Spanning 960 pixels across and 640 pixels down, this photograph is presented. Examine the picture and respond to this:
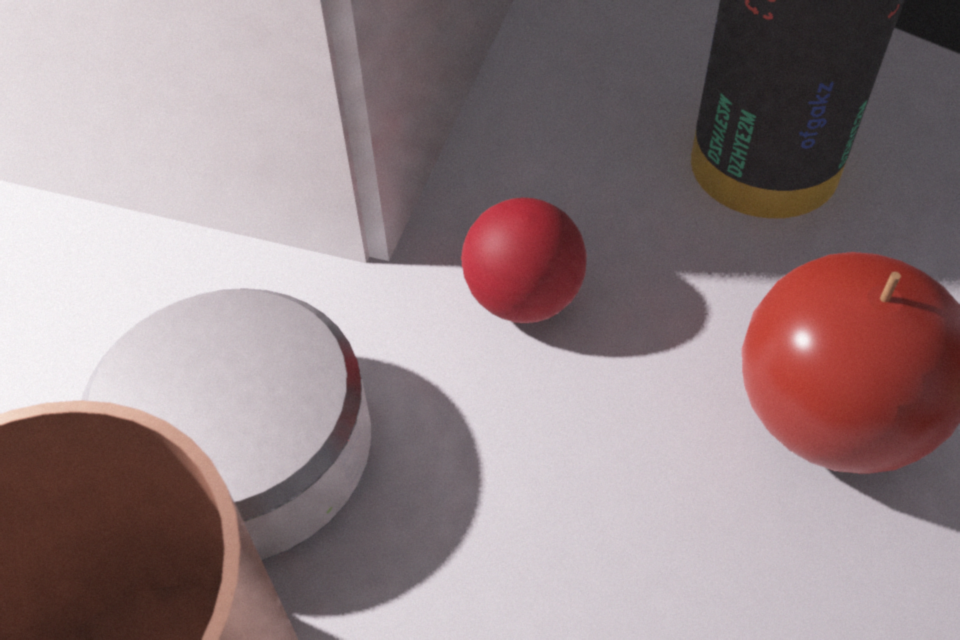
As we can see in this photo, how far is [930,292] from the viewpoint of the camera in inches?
11.42

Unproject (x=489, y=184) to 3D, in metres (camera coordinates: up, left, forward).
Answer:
(0.053, -0.004, 0.404)

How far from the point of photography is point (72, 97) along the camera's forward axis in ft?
1.170

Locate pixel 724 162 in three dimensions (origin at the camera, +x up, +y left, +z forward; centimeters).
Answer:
(5.8, -9.0, 37.9)

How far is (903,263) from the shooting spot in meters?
0.301

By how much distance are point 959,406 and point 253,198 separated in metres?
0.242

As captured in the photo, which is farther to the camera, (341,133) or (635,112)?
(635,112)

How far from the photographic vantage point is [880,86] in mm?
433

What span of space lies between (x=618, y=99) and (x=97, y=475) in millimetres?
272

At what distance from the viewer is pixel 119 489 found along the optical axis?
254 mm

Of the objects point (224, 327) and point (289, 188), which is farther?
point (289, 188)

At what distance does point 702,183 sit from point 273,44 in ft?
0.578

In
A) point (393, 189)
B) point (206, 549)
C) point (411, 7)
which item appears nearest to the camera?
point (206, 549)

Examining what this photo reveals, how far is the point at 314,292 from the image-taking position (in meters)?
0.373

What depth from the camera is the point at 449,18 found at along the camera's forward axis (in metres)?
0.386

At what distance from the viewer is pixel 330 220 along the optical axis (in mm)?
367

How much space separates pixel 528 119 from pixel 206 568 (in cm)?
22.8
